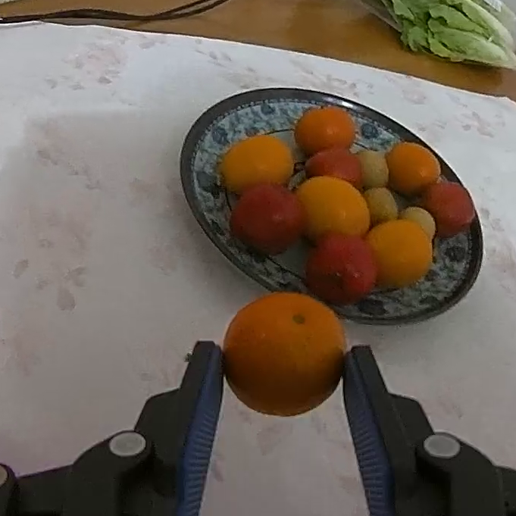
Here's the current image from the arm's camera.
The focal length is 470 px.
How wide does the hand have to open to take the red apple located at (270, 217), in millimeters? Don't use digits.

thirty-two millimetres

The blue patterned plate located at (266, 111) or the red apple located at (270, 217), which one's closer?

the red apple

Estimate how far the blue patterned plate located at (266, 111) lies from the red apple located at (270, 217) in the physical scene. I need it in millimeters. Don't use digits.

one hundred twelve millimetres

